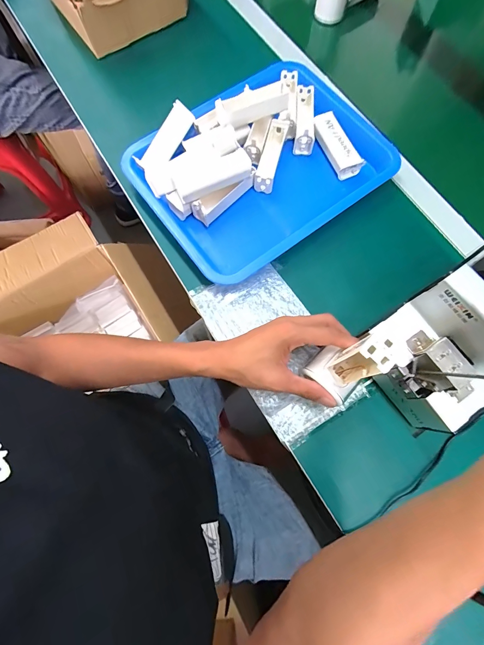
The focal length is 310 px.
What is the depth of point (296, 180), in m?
0.40
